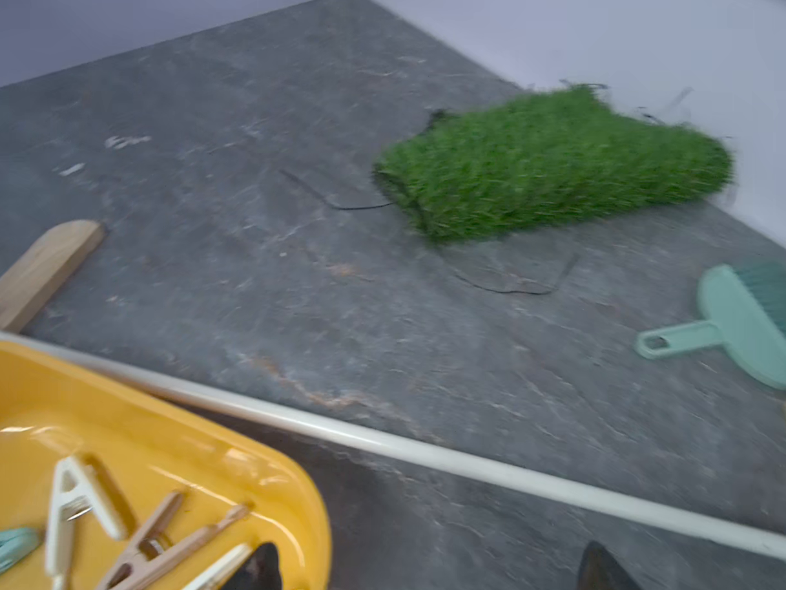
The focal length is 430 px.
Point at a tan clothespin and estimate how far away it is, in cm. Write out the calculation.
Position in the image: (144, 561)
Endpoints: (144, 522), (175, 565)
Apparent span = √((175 - 144)² + (565 - 522)²) = 53 px
Physical span ≈ 2.9 cm
Distance from the camera = focal length · physical span / apparent span = 430 · 2.9 / 53 = 23.5 cm
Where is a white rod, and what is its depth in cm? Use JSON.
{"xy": [308, 424], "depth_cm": 27.6}
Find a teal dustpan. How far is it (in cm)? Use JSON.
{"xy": [773, 329], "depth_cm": 37.5}
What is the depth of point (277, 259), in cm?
36.8
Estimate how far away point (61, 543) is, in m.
0.232
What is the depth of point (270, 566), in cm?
9.2
